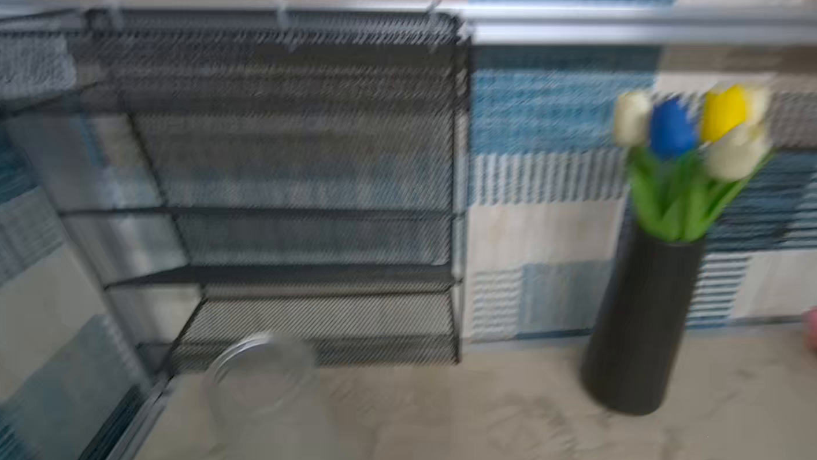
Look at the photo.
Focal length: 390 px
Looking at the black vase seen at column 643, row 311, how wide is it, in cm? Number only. 9
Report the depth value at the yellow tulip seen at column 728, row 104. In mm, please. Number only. 311
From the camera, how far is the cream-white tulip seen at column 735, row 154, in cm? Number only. 28
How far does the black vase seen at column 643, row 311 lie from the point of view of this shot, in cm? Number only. 39
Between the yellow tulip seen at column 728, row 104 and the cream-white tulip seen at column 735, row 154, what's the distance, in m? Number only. 0.06
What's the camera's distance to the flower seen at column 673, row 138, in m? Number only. 0.30
